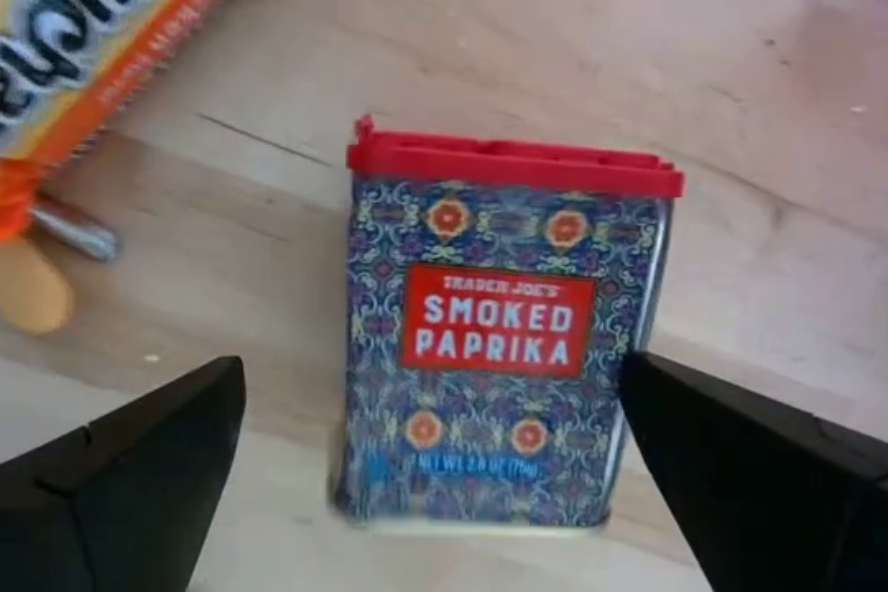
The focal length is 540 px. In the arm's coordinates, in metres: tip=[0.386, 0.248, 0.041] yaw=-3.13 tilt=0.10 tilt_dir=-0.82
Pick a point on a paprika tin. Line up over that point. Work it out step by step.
Paprika tin: pixel (505, 329)
Going straight down, the gripper lands at: (446, 380)
Offset right in the image ≈ 0.012 m
Offset up in the image ≈ 0.012 m
Image right, in the arm's axes = (cos(yaw), sin(yaw)) = (cos(-3.13), sin(-3.13)) = (-1.000, -0.012)
Image up, in the arm's axes = (-sin(yaw), cos(yaw)) = (0.012, -1.000)
Move = offset right × image right + offset up × image up = 0.012 × (-1.000, -0.012) + 0.012 × (0.012, -1.000) = (-0.012, -0.012) m
Goal = tip + move = (0.386, 0.248) + (-0.012, -0.012) = (0.374, 0.236) m
Length of the move = √((-0.012)² + (-0.012)²) = 0.017 m
Lined up to begin with (within 0.02 m)? 0.017 < 0.02, so yes
